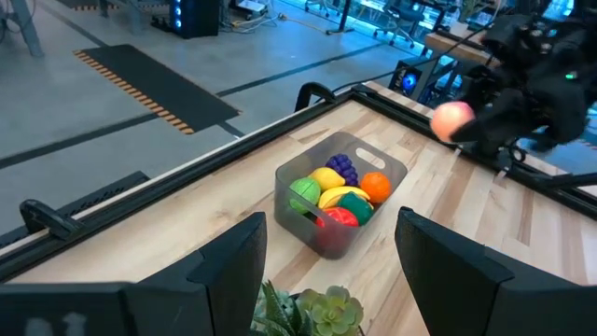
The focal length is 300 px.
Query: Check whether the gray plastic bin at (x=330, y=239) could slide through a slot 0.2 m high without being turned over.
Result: yes
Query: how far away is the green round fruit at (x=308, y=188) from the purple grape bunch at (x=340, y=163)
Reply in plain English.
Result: In the real scene, the purple grape bunch at (x=340, y=163) and the green round fruit at (x=308, y=188) are separated by 0.095 m, point to point.
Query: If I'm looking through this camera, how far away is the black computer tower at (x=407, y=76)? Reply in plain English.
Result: From the viewpoint of this photo, the black computer tower at (x=407, y=76) is 2.695 m away.
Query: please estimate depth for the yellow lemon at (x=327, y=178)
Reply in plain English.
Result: The picture puts the yellow lemon at (x=327, y=178) at a depth of 0.491 m.
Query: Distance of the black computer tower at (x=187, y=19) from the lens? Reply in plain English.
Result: The range from the camera to the black computer tower at (x=187, y=19) is 3.216 m.
